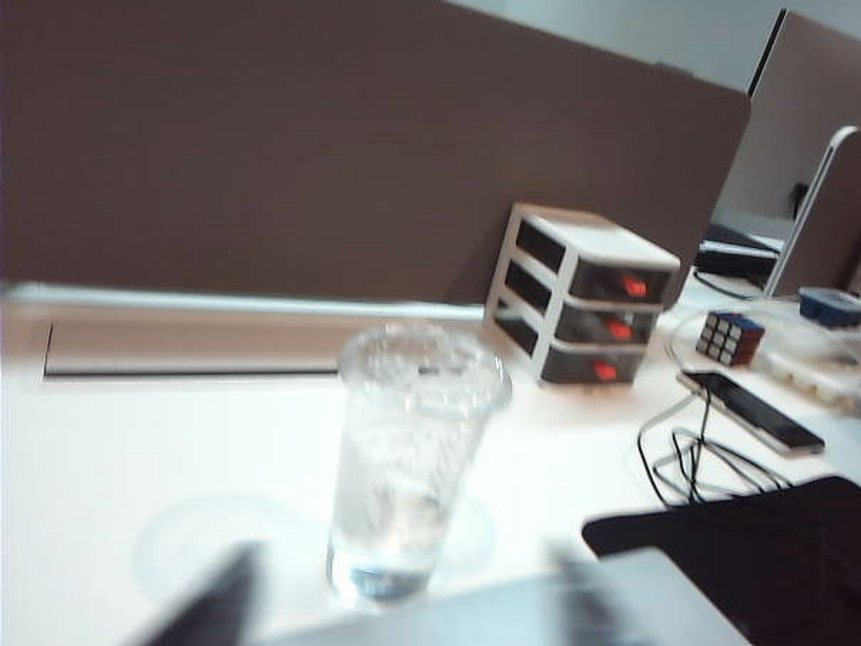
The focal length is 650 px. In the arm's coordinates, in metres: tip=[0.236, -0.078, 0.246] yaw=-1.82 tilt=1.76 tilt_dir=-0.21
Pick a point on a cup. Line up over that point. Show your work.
Cup: pixel (415, 461)
Spot straight below the gripper: below the image
Error right in the image ≈ 0.004 m
Error up in the image ≈ 0.214 m
Image right, in the arm's axes = (cos(yaw), sin(yaw)) = (cos(-1.82), sin(-1.82)) = (-0.247, -0.969)
Image up, in the arm's axes = (-sin(yaw), cos(yaw)) = (0.969, -0.247)
Move = error right * image right + error up * image up = 0.004 * (-0.247, -0.969) + 0.214 * (0.969, -0.247) = (0.206, -0.057) m
Goal = tip + move = (0.236, -0.078) + (0.206, -0.057) = (0.442, -0.135) m
Distance to move = sqrt(0.206^2 + (-0.057)^2) = 0.214 m
Lined up before the move (within 0.02 m)? 0.214 >= 0.02, so no
